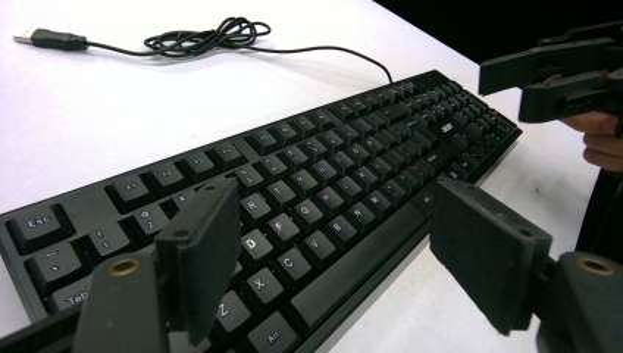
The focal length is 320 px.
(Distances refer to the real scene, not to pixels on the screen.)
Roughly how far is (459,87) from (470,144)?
0.111 metres

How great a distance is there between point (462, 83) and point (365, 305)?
0.388m

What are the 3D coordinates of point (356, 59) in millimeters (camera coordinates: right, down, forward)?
(56, -146, 398)

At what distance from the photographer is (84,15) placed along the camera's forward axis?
0.295 m

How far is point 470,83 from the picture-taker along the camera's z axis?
1.514 feet

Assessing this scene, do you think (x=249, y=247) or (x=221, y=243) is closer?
(x=221, y=243)

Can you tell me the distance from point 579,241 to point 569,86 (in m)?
0.179

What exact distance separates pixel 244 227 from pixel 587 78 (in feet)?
0.684

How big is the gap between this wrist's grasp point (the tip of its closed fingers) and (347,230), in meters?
0.074

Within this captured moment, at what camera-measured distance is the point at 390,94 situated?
1.019 ft

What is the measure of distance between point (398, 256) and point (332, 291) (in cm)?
5.3

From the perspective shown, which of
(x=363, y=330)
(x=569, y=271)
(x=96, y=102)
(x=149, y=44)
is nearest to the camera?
(x=569, y=271)

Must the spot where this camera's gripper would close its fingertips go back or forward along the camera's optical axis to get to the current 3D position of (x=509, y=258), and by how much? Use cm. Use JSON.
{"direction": "back", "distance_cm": 4.3}

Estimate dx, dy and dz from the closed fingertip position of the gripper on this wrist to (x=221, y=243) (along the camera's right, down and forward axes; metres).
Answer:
(-0.033, 0.010, -0.030)

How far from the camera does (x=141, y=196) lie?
0.516 ft

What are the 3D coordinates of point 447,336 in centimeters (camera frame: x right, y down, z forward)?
(7.6, 8.9, 17.8)

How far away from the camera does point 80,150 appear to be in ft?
0.628

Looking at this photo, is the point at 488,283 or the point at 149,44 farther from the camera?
the point at 149,44

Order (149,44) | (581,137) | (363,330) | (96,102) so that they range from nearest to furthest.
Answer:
1. (363,330)
2. (96,102)
3. (149,44)
4. (581,137)

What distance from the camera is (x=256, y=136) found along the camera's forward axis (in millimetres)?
212

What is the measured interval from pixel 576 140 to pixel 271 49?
1.389 feet

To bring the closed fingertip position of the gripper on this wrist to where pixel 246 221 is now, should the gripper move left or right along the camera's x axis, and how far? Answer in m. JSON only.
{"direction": "left", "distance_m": 0.044}

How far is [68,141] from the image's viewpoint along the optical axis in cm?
19.3

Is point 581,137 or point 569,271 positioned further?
point 581,137

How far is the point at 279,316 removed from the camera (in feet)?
0.461

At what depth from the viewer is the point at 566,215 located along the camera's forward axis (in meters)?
0.298

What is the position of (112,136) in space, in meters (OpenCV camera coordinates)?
(-0.130, -0.026, 0.206)
